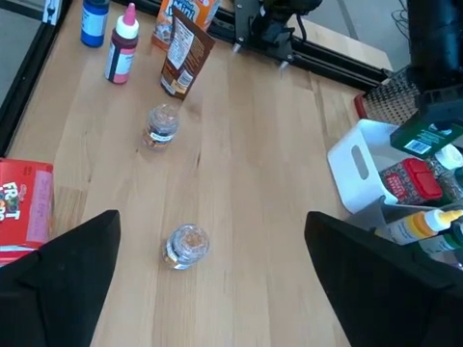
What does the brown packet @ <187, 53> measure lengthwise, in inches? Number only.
4.4
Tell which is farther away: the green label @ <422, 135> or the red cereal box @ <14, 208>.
green label
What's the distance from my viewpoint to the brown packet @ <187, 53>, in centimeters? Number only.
43.1
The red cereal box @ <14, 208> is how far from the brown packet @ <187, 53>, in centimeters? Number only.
31.1
